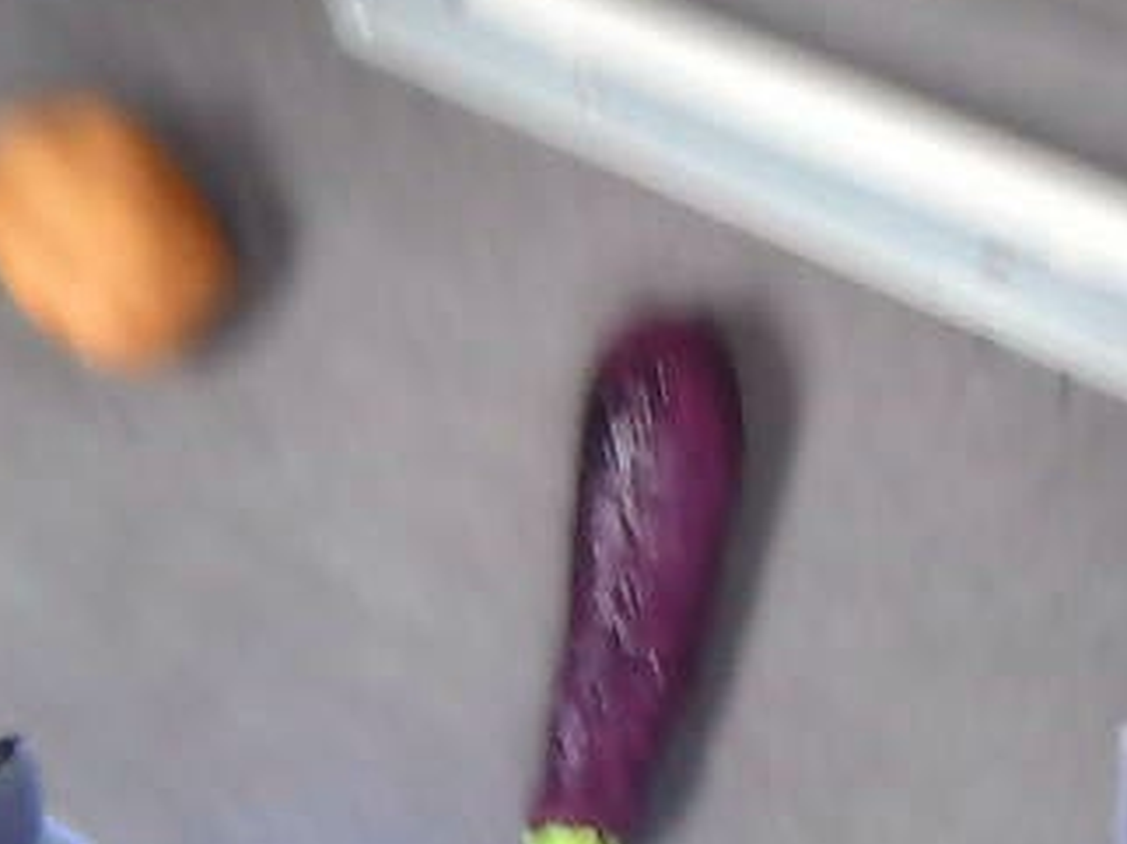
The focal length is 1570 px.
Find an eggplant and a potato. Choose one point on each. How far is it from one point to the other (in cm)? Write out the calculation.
Eggplant: at (663, 418), depth ≈ 41.6 cm
Potato: at (103, 243), depth ≈ 45.0 cm
Difference in the image plane ≈ 16.6 cm
Depth difference = 45.0 - 41.6 = 3.4 cm
Distance = √(difference in the image plane² + depth difference²) = √(16.6² + 3.4²) = 16.9 cm
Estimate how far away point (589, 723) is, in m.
0.415
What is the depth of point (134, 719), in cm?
48.1
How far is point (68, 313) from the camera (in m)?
0.456
